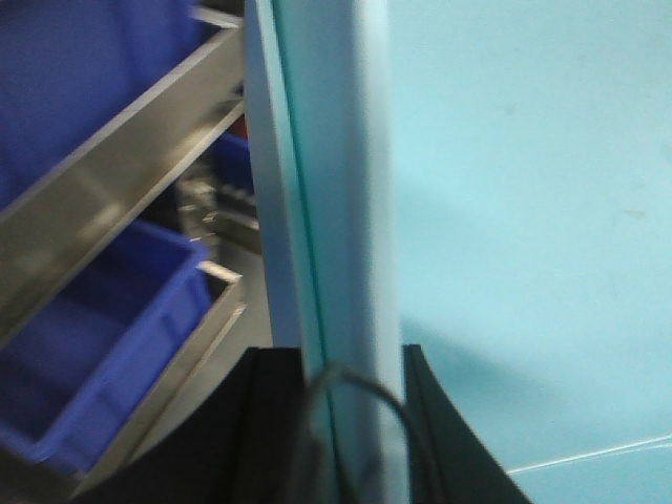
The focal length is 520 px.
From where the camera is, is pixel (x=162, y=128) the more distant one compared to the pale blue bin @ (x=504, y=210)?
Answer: Yes.
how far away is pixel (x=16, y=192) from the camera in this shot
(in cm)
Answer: About 40.7 centimeters from the camera.
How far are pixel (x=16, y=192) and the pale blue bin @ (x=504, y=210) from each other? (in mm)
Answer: Estimated: 373 millimeters.
